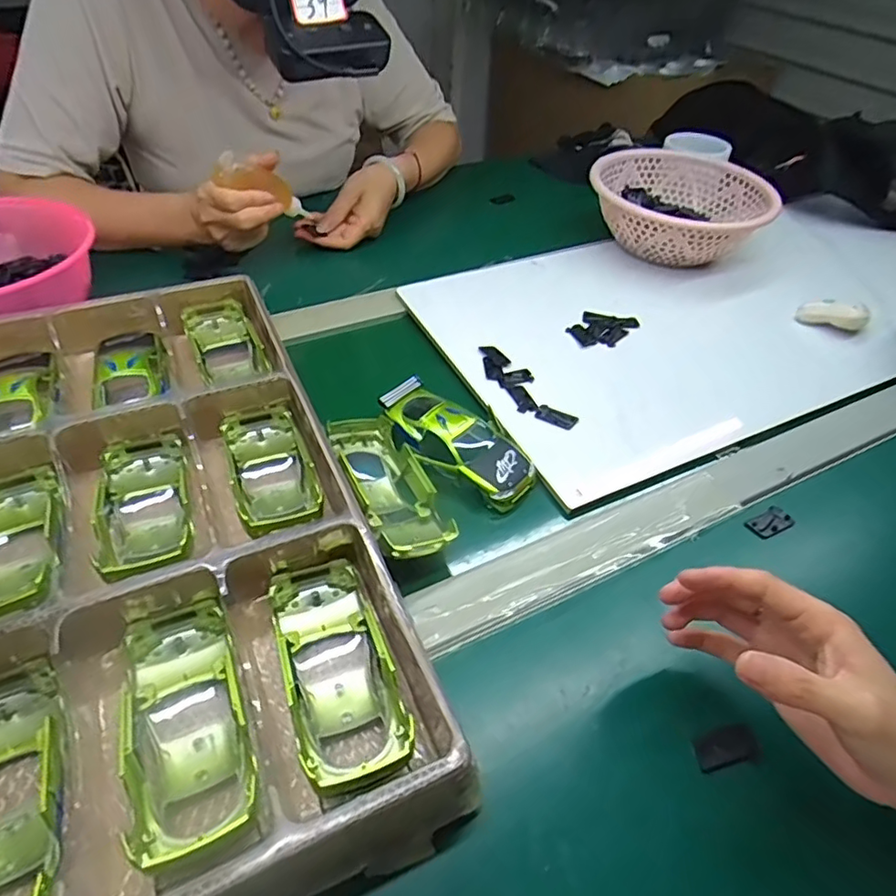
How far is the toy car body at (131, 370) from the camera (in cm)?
46.7
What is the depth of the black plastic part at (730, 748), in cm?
31.4
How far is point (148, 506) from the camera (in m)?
0.369
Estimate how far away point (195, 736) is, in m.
0.275
